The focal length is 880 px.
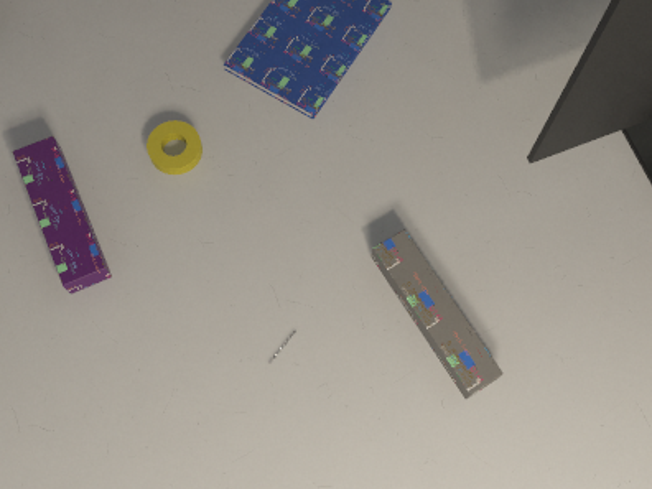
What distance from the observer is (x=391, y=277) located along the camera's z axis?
1.044 m

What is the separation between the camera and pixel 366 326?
3.466 feet

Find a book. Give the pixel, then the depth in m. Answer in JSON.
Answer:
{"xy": [308, 37], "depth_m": 1.168}

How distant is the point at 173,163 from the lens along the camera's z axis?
3.615ft

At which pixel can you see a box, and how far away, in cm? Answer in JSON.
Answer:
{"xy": [61, 214], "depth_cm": 106.0}

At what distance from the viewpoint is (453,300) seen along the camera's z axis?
1.029m

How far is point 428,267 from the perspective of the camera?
3.415 ft

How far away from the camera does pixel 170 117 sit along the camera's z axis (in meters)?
1.143
